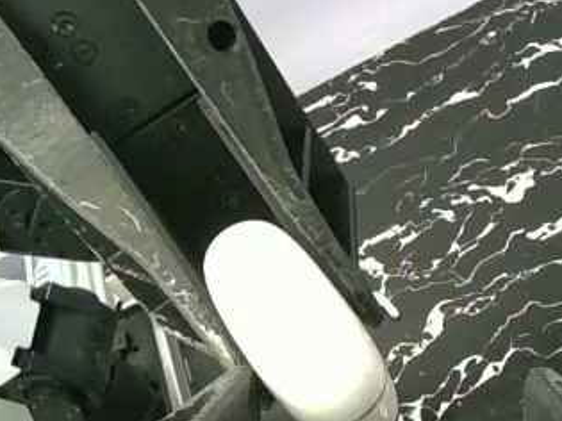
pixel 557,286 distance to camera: 51 centimetres
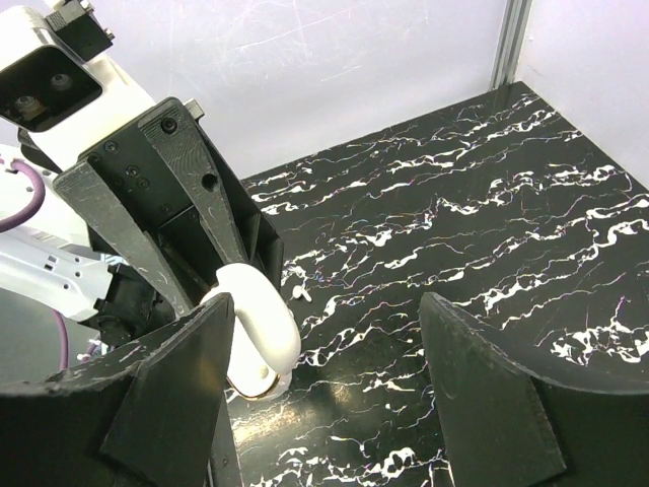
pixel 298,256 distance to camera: 64 centimetres
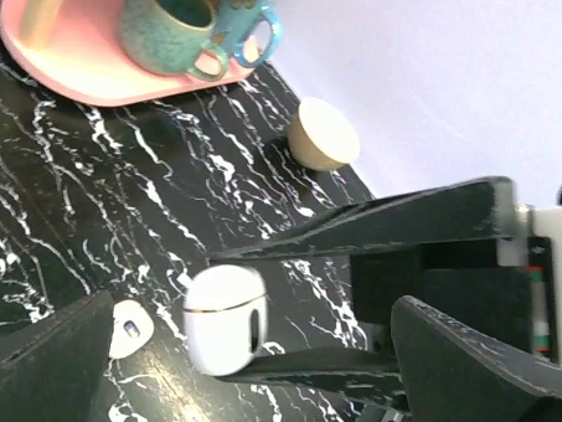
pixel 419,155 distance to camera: 85 centimetres
